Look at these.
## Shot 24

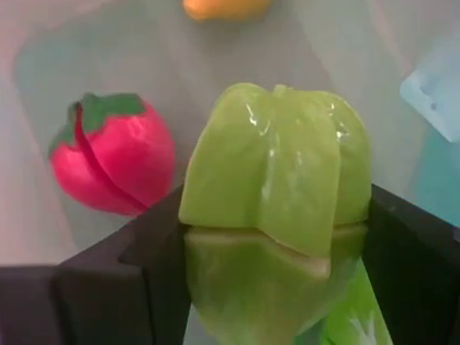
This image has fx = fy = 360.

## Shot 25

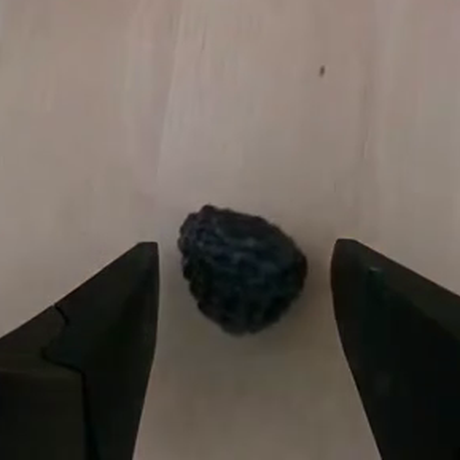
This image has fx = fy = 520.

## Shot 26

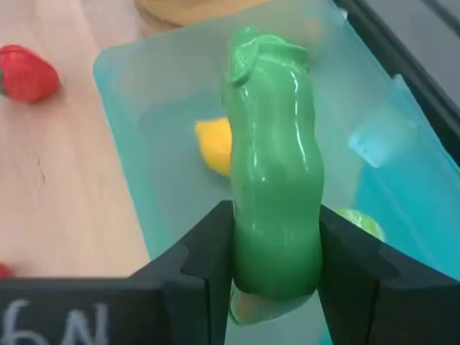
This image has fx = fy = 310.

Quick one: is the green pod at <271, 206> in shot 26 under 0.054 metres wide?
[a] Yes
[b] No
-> [a] Yes
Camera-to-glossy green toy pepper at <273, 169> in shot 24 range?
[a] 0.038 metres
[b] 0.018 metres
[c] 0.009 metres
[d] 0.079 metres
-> [d] 0.079 metres
